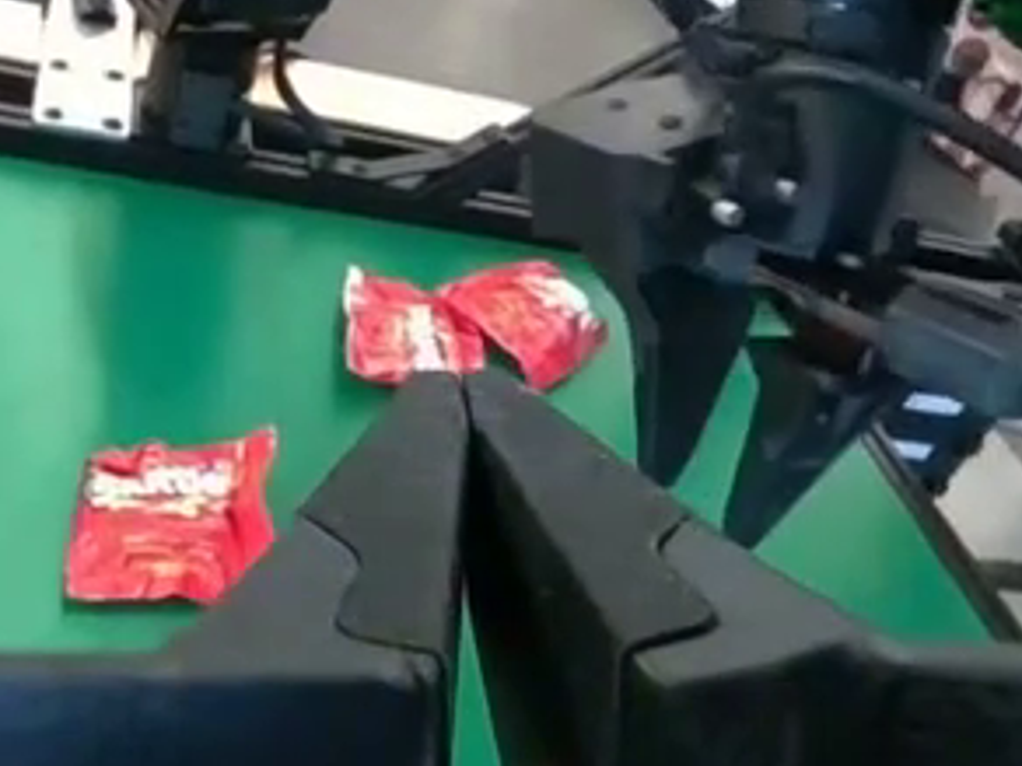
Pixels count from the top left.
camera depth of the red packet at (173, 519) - 402 mm
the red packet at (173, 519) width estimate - 67 mm
